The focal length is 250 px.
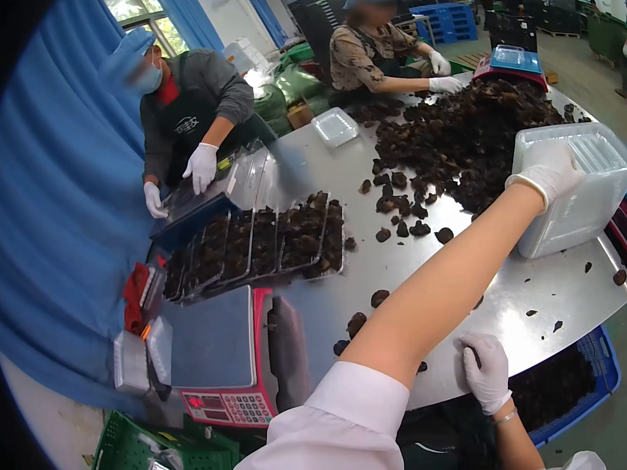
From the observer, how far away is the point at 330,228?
0.607 metres

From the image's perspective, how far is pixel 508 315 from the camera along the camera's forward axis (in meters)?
0.326

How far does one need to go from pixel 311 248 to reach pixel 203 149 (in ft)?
1.720

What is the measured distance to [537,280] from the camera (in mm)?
326

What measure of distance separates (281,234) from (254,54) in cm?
323.3

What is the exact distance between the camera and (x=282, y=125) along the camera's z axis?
2172 millimetres

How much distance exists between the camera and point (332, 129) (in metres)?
0.890

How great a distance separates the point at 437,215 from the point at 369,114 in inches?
21.43

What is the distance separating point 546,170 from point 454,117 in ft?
1.506

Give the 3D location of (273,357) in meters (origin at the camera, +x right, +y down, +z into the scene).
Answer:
(-0.099, 0.274, 0.512)

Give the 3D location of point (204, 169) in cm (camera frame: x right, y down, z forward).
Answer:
(-37.4, -21.6, 76.4)

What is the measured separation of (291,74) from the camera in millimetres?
2467

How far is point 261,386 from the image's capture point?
1.365 ft

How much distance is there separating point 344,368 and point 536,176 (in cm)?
26.1

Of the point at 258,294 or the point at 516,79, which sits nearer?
the point at 258,294

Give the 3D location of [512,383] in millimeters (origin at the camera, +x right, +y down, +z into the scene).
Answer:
(847, 684, 693)

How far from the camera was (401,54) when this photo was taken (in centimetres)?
92.0

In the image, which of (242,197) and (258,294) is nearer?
(258,294)

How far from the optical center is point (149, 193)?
0.846m

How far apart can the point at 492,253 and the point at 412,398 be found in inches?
12.48
